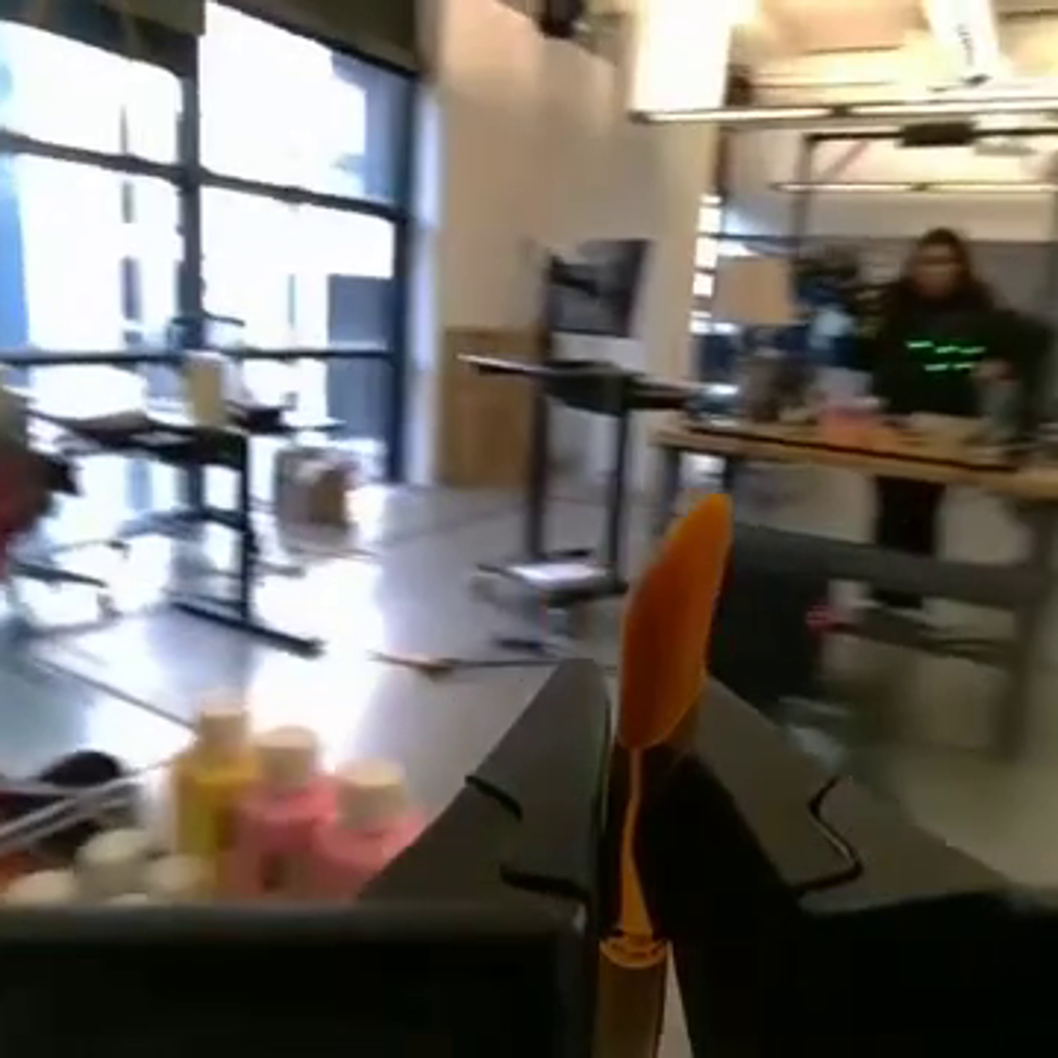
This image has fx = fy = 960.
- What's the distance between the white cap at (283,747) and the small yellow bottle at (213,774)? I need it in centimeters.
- Around 4.9 centimeters
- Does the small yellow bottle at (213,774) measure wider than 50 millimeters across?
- No
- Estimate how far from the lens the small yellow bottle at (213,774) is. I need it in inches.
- Around 17.5 inches
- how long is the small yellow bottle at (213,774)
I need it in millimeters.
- Around 74 millimeters
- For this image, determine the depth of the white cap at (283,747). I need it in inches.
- Around 16.6 inches
